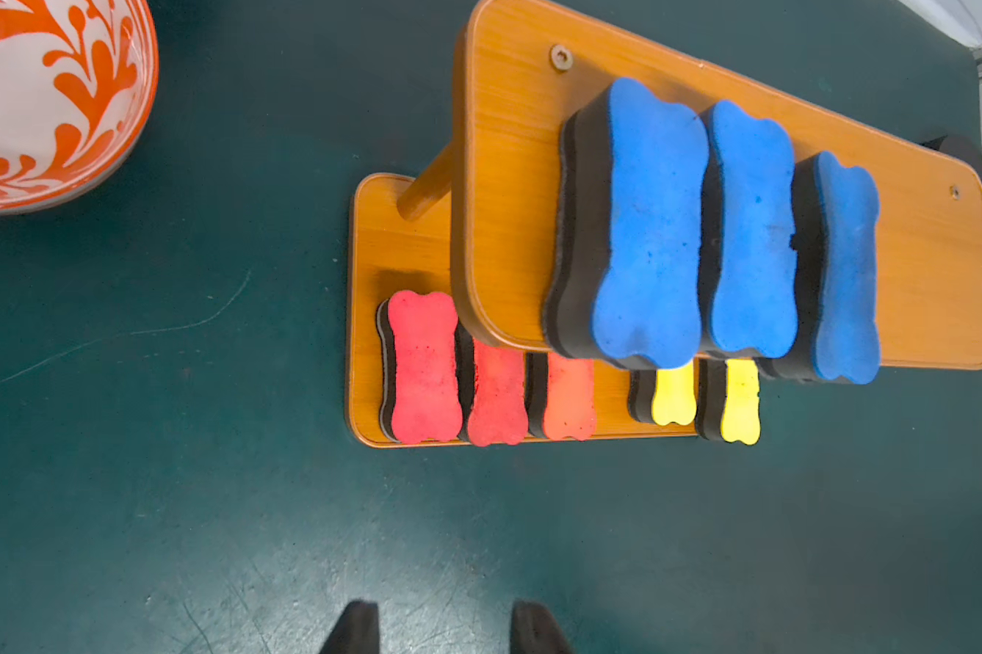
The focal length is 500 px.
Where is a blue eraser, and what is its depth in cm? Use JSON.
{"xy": [751, 259], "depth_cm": 14.3}
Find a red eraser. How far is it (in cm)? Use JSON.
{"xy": [418, 320], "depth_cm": 24.5}
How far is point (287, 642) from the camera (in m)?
0.237
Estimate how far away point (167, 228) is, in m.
0.226
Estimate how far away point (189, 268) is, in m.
0.229
